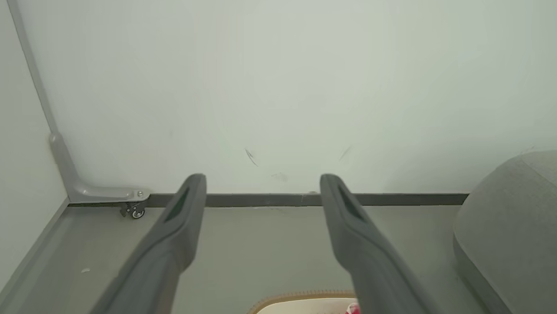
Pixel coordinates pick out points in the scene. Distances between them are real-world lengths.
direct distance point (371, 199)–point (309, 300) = 520 millimeters.
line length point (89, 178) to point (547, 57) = 1273 millimeters.
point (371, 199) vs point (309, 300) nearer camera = Point (309, 300).
